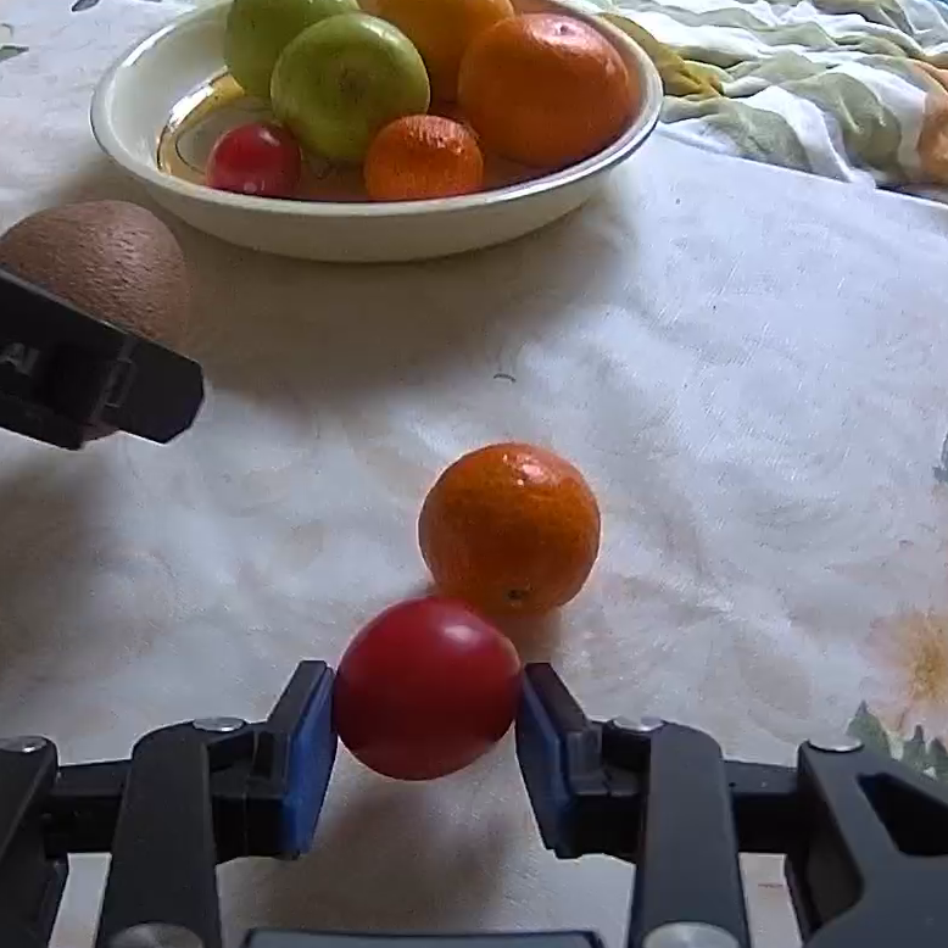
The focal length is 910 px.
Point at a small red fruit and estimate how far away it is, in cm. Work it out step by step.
Position in the image: (424, 690)
Edge pixels: (357, 758), (492, 624)
Apparent size = √((492 − 357)² + (758 − 624)²) = 190 px
Actual size ≈ 2.9 cm
Distance = focal length × actual size / apparent size = 910 × 2.9 / 190 = 13.9 cm
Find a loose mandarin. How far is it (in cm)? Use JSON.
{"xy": [509, 527], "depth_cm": 17.6}
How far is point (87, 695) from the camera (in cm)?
18.2
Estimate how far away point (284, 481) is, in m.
0.220
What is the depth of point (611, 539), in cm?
20.9
